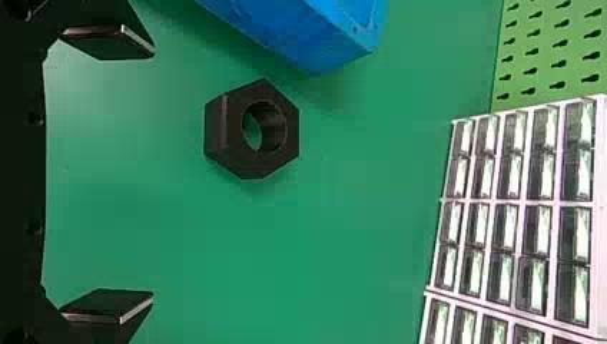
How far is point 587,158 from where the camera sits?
42.0 centimetres

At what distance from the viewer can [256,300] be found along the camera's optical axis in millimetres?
341

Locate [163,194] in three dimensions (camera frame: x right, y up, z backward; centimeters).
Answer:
(-13.1, -1.8, -28.6)

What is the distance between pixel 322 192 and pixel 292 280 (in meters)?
0.115

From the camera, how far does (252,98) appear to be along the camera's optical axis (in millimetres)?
289

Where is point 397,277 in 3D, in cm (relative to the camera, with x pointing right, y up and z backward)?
(14.8, -16.5, -49.6)

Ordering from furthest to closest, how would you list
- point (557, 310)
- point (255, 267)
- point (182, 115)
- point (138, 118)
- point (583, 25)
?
point (583, 25) → point (557, 310) → point (255, 267) → point (182, 115) → point (138, 118)

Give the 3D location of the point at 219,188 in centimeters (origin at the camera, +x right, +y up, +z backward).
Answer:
(-8.8, -1.4, -32.0)

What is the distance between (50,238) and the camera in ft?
0.769

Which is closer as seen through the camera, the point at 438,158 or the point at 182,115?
the point at 182,115

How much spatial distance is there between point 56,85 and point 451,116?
616 millimetres

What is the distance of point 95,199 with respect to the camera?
25.3 cm

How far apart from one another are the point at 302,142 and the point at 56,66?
24.8cm

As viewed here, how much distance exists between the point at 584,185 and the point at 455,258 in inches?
8.10

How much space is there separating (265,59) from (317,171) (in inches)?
5.88

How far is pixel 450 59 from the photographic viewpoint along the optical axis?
61.5 cm

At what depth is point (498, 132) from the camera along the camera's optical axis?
0.531 m

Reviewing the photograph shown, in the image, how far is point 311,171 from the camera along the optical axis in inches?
15.55

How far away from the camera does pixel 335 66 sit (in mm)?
357

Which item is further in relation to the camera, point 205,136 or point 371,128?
point 371,128

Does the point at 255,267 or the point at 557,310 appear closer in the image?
the point at 255,267

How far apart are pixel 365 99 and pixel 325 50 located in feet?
0.492

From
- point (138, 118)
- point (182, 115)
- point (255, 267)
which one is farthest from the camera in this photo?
point (255, 267)
